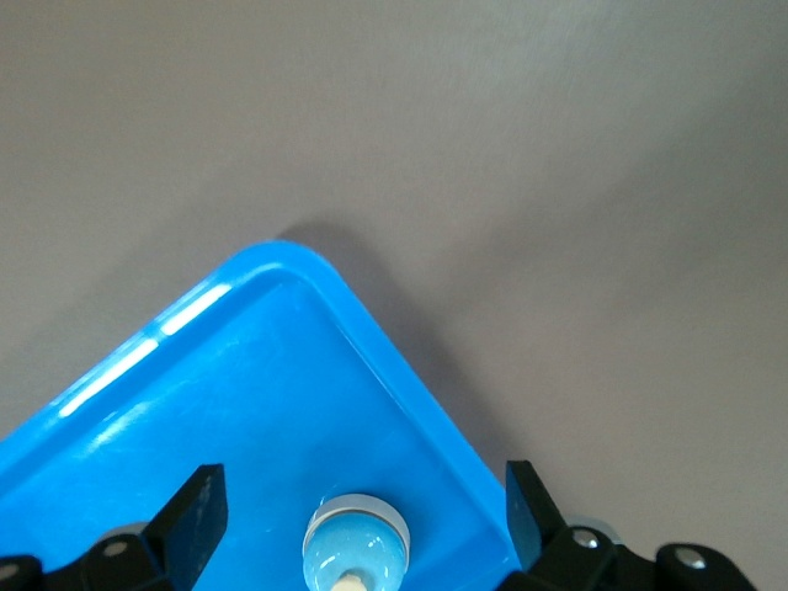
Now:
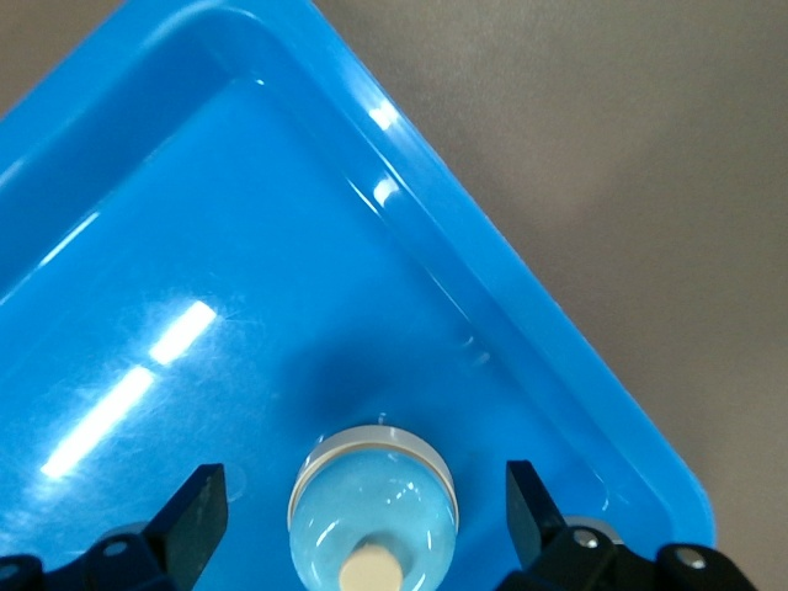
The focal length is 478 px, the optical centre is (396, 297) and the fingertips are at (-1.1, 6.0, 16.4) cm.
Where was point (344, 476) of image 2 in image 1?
[338, 529]
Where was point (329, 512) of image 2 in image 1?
[327, 551]
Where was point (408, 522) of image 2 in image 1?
[374, 562]
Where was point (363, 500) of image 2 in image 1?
[348, 546]
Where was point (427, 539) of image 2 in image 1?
[385, 573]
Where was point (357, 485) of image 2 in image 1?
[346, 536]
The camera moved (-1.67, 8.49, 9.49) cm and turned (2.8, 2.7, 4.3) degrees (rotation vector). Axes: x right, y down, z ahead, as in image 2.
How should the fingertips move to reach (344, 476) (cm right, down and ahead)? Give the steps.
Match in image 1: (338, 529)
Lens distortion: small
Without the rotation = (338, 529) rotated by (-2.8, -2.7, -4.3) degrees = (332, 565)
Parallax in y = 565 - 476 = 89 px
Pixels from centre = 565 - 297 = 268 px
Depth = (focal length × move down - pixels from centre × move ahead) / parallax = (478 × 8.49 - 268 × 9.49) / 89 = (4058.22 - 2543.32) / 89 = 1514.9 / 89 = 17.0 cm
Right of the camera = (x - centre x) × depth / focal length = (344 - 396) × 17.0 / 478 = -1.8 cm
Down from the camera = (y - centre y) × depth / focal length = (476 - 297) × 17.0 / 478 = 6.4 cm
Offset = (right, down, depth) - fingertips = (-1.8, 6.4, 17.0) - (-1.1, 6.0, 16.4) = (-0.7, 0.4, 0.6) cm
Is that point where the fingertips would close? maybe
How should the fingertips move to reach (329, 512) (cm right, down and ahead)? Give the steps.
Match in image 1: (327, 551)
Lens distortion: small
Without the rotation = (327, 551) rotated by (-2.8, -2.7, -4.3) degrees = (322, 589)
Parallax in y = 589 - 512 = 77 px
Pixels from centre = 589 - 297 = 292 px
Depth = (focal length × move down - pixels from centre × move ahead) / parallax = (478 × 8.49 - 292 × 9.49) / 77 = (4058.22 - 2771.08) / 77 = 1287.14 / 77 = 16.7 cm
Right of the camera = (x - centre x) × depth / focal length = (329 - 396) × 16.7 / 478 = -2.3 cm
Down from the camera = (y - centre y) × depth / focal length = (512 - 297) × 16.7 / 478 = 7.5 cm
Offset = (right, down, depth) - fingertips = (-2.3, 7.5, 16.7) - (-1.1, 6.0, 16.4) = (-1.2, 1.5, 0.3) cm
Is that point where the fingertips would close? maybe
